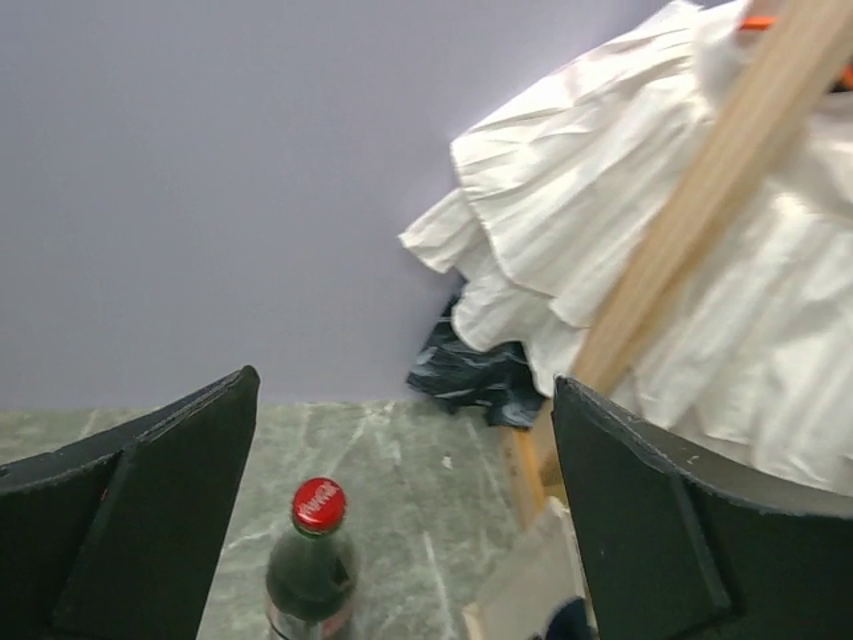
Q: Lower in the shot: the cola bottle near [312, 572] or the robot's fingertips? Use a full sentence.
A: The cola bottle near [312, 572] is lower in the shot.
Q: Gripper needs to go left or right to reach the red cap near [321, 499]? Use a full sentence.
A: Measured against the claw, the red cap near [321, 499] lies left.
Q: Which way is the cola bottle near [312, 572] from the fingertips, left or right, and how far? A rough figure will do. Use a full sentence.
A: Measured sideways from the fingers, the position of the cola bottle near [312, 572] is 6 cm to the left.
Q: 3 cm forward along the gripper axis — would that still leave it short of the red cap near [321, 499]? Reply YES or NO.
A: NO
